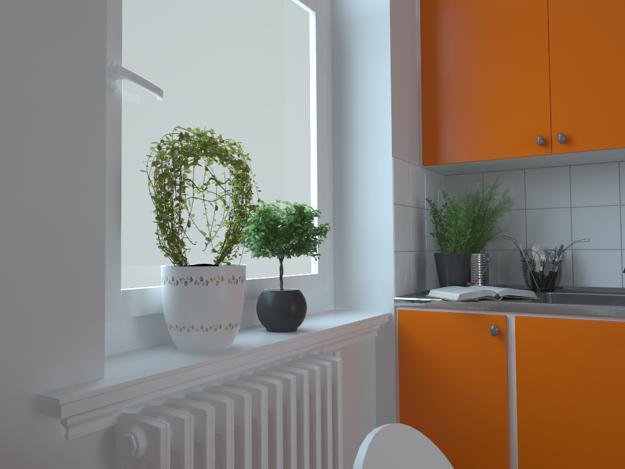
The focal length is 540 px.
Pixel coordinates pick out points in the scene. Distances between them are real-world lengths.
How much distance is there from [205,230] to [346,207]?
2.65 ft

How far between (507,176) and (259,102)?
4.37ft

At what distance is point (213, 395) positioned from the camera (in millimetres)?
1202

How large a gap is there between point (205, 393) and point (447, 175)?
1861mm

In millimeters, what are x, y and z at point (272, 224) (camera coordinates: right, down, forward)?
(-70, -12, 1600)

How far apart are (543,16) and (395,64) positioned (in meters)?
0.60

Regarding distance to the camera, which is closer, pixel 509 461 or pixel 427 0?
pixel 509 461

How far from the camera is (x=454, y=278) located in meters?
2.18

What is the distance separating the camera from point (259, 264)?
1790 millimetres

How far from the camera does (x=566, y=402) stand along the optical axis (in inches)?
69.7

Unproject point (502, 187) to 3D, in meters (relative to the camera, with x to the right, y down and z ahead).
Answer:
(0.97, -0.19, 2.54)

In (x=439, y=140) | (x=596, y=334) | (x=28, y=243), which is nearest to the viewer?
(x=28, y=243)

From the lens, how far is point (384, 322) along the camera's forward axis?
208 centimetres

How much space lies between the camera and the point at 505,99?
7.21 feet

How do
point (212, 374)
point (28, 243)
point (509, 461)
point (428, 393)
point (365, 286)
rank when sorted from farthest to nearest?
1. point (365, 286)
2. point (428, 393)
3. point (509, 461)
4. point (212, 374)
5. point (28, 243)

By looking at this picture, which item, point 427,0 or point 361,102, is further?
point 427,0

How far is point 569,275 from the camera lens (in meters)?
2.38

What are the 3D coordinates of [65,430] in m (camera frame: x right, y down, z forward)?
(-0.42, 0.37, 0.99)

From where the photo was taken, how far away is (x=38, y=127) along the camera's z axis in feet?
3.15

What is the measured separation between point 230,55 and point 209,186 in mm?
430

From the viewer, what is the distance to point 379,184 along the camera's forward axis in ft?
7.05

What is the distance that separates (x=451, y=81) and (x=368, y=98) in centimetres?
41

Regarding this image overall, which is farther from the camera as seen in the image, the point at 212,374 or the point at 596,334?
the point at 596,334
